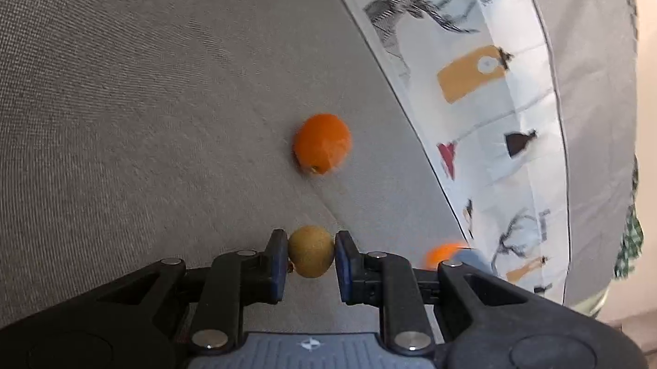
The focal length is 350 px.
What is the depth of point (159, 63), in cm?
14.2
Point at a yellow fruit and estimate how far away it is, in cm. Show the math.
Pixel: (311, 244)
Opposite edges: (311, 225), (311, 277)
Size in pixels = 277 - 225 = 52 px
Physical size ≈ 2.3 cm
Distance = focal length * physical size / size in pixels = 350 * 2.3 / 52 = 15.5 cm
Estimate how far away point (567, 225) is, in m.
0.66
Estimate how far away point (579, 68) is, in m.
0.44
